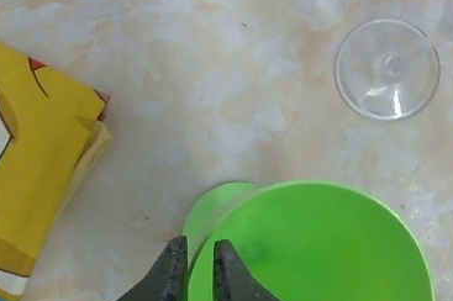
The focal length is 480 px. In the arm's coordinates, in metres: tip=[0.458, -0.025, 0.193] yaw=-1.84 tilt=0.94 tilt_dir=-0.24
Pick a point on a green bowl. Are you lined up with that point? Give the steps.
Green bowl: pixel (322, 244)
Going straight down, the gripper lands at: (215, 238)
Gap right in the image ≈ 0.044 m
Gap up in the image ≈ 0.001 m
Image right, in the arm's axes = (cos(yaw), sin(yaw)) = (cos(-1.84), sin(-1.84)) = (-0.266, -0.964)
Image up, in the arm's axes = (-sin(yaw), cos(yaw)) = (0.964, -0.266)
Move = gap right · image right + gap up · image up = 0.044 · (-0.266, -0.964) + 0.001 · (0.964, -0.266) = (-0.011, -0.043) m
Goal = tip + move = (0.458, -0.025) + (-0.011, -0.043) = (0.447, -0.068) m
Distance to move = √((-0.011)² + (-0.043)²) = 0.044 m
Lined up (within 0.02 m)? 0.044 ≥ 0.02, so no
